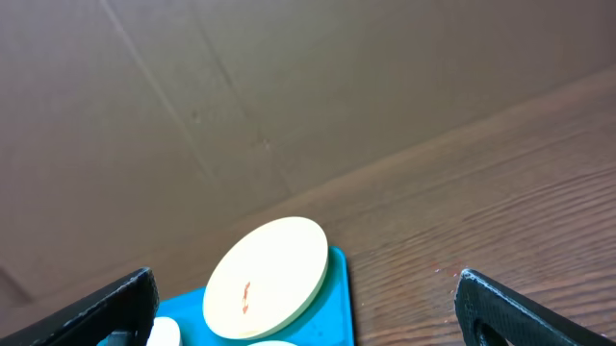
Query: What distance is the yellow-green plate near (265, 277) from the camera at? Use cm.
Result: Around 43.3 centimeters.
Query: Estimate the true distance between the yellow-green plate near (265, 277) and the tray near (339, 298). Use cm.
Result: That's roughly 12.5 centimeters.
Query: Would you say the tray near (339, 298) lies more than 61 centimeters from where the camera is? (Y/N)
Result: N
Query: Check whether the distance from the camera to pixel (471, 263) exceeds 14 centimeters. (Y/N)
Result: Y
Query: What's the distance from my viewpoint to pixel (69, 133)? Use cm.
Result: Maybe 65.2 centimeters.
Query: Let me check the distance from pixel (556, 275) to pixel (471, 263). Use cm.
Result: ~6.8 centimeters
Query: camera distance: pixel (44, 237) less than pixel (586, 279)? (Y/N)
Result: N
